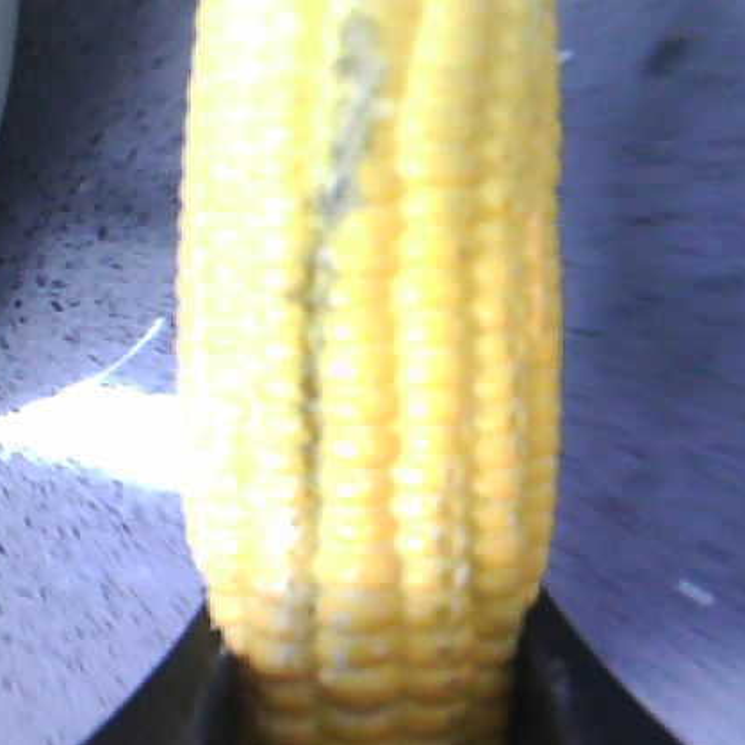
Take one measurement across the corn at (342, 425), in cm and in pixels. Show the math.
Actual span ~ 3.8 cm
Opposite edges: (188, 425), (556, 425)
Apparent span = 556 - 188 = 368 px
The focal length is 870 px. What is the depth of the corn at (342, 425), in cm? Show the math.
Distance = focal length * actual span / apparent span = 870 * 3.8 / 368 = 9.0 cm
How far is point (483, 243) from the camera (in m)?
0.083
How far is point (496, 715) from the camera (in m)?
0.082
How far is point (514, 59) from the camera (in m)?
0.085
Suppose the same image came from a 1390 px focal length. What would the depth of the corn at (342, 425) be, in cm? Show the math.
Distance = focal length * actual span / apparent span = 1390 * 3.8 / 368 = 14.4 cm
